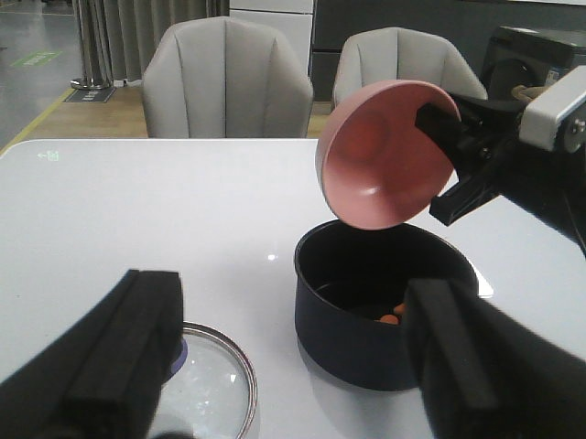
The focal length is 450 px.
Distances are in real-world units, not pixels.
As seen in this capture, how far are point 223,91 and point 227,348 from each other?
1052 millimetres

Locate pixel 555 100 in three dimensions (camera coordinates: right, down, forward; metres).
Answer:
(0.152, -0.058, 0.264)

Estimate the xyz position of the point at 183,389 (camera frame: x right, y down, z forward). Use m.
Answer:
(-0.096, 0.166, 0.394)

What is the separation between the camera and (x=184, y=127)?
1323 mm

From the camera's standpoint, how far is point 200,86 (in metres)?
1.32

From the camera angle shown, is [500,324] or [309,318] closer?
[500,324]

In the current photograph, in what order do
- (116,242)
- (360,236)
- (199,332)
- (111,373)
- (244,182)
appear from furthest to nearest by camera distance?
(244,182) → (116,242) → (360,236) → (199,332) → (111,373)

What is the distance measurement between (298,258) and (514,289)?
0.974 ft

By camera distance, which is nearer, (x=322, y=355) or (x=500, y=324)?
(x=500, y=324)

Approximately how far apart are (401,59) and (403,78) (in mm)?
56

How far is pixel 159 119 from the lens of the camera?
4.083 ft

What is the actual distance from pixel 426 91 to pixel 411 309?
288mm

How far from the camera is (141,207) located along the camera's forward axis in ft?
2.16

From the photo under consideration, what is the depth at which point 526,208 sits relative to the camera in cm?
33.7

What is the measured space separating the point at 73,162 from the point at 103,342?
2.518 ft

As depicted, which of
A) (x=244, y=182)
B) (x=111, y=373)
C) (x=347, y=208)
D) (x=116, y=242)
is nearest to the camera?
(x=111, y=373)

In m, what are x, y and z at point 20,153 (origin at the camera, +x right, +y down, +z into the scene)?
(-0.471, -0.079, 0.781)

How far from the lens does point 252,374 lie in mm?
401

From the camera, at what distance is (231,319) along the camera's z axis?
470 millimetres

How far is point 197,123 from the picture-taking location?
4.416ft

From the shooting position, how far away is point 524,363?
0.08m

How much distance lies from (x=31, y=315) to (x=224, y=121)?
1.00 metres

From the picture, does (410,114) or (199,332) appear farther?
(199,332)
